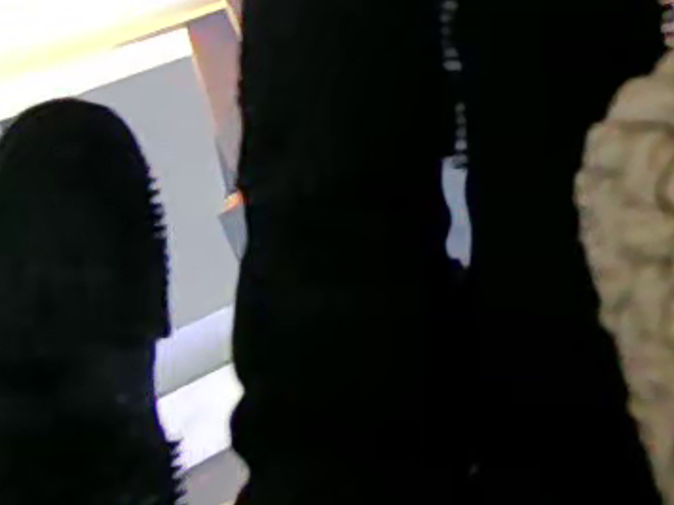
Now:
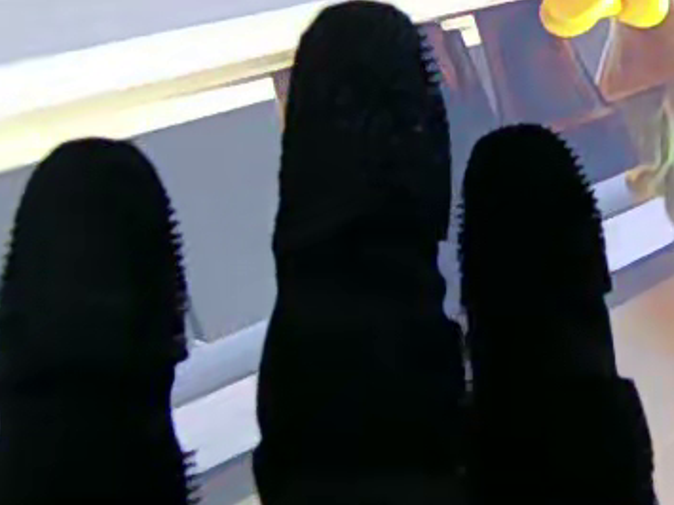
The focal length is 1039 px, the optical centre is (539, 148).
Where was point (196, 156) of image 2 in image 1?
hidden
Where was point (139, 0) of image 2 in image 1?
out of view
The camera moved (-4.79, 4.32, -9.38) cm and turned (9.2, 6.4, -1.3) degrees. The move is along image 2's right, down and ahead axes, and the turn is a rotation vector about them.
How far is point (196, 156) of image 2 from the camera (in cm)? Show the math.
Same point in image 1: hidden, so can't triangulate
Depth by eye ≈ 42.4 cm
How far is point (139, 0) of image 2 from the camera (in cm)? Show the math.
Same point in image 1: out of view, so can't triangulate
Depth by eye ≈ 42.2 cm
